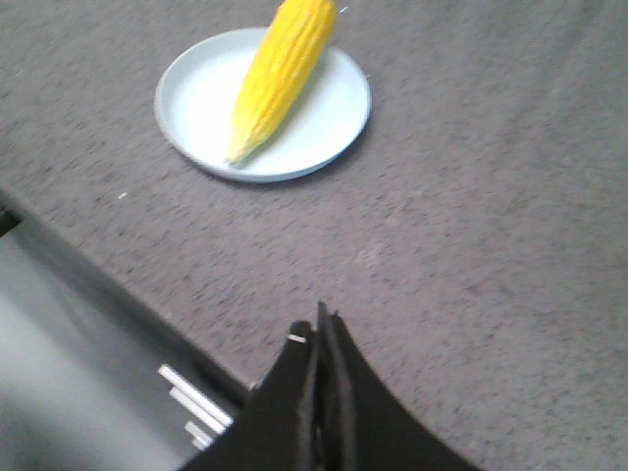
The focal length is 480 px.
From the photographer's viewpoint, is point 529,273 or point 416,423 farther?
point 529,273

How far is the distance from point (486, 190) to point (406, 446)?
1.232 ft

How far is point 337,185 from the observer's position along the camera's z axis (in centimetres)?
40.3

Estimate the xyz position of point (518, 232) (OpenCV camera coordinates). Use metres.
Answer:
(0.165, 0.006, 0.387)

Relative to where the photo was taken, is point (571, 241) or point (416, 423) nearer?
point (416, 423)

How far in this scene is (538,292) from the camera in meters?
0.36

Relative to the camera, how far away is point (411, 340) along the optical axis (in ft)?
1.08

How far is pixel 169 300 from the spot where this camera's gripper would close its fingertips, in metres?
0.24

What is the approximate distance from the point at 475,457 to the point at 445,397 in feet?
0.12

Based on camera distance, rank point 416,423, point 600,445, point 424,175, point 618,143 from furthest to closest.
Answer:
point 618,143 > point 424,175 > point 600,445 > point 416,423

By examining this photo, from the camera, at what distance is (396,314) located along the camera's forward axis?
1.111ft

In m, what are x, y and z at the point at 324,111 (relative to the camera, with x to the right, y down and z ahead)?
(0.013, -0.105, 0.450)

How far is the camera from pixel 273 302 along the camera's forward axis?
0.34m

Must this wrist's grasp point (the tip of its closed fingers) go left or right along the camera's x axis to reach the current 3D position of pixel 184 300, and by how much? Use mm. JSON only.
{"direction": "left", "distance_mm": 89}

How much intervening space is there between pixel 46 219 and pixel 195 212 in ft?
0.35

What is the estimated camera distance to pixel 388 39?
1.728ft

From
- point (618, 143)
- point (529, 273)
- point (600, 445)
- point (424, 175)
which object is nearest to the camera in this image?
point (600, 445)

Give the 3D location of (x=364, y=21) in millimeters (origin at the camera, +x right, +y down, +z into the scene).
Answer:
(60, -227, 543)

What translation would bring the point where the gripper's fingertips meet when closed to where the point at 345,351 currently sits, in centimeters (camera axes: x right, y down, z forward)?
(0.4, -0.7, -2.1)

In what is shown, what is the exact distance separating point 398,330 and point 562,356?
0.11 m

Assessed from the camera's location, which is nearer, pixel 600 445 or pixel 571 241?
pixel 600 445

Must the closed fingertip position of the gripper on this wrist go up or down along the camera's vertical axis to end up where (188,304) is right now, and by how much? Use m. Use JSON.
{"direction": "down", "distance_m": 0.023}

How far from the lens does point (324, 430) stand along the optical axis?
3.72 inches

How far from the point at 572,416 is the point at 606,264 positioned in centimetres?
12.9

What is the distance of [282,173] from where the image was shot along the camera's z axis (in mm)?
385

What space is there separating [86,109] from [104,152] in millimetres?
57

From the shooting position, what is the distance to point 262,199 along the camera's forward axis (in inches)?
15.30
